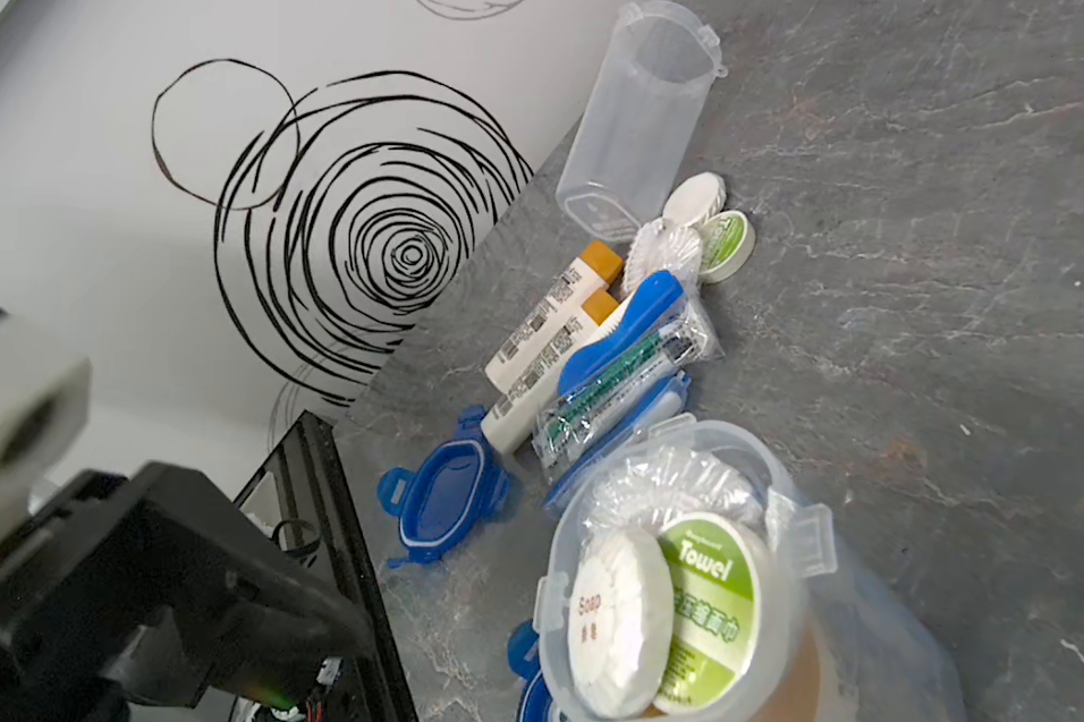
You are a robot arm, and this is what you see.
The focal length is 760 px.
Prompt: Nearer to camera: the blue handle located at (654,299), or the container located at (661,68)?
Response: The blue handle.

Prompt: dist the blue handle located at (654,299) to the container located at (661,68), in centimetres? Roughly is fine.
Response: 19 cm.

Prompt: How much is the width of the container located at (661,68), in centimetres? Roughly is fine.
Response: 8 cm.

